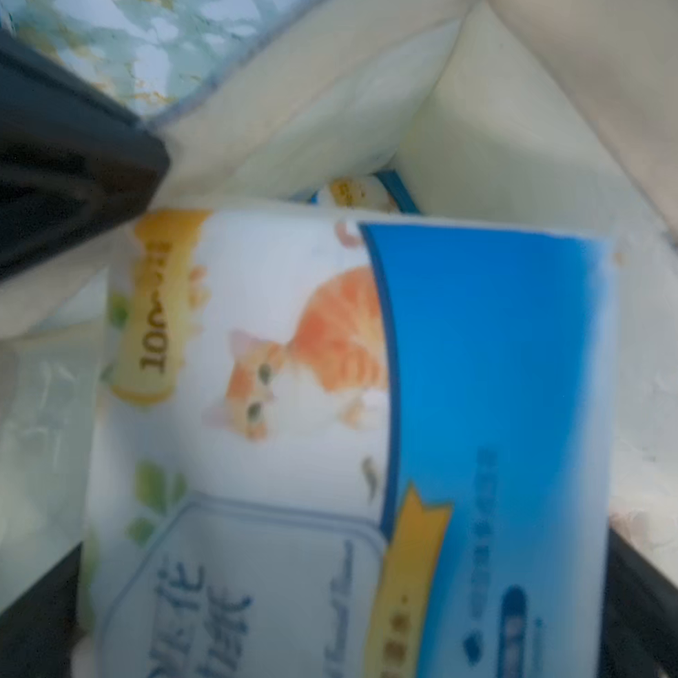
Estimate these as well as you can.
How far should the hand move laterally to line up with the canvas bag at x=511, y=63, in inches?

Right 1.8 in

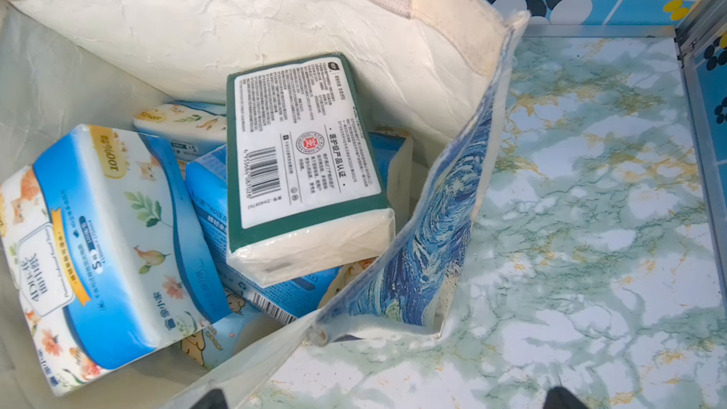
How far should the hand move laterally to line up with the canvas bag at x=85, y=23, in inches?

Left 8.0 in

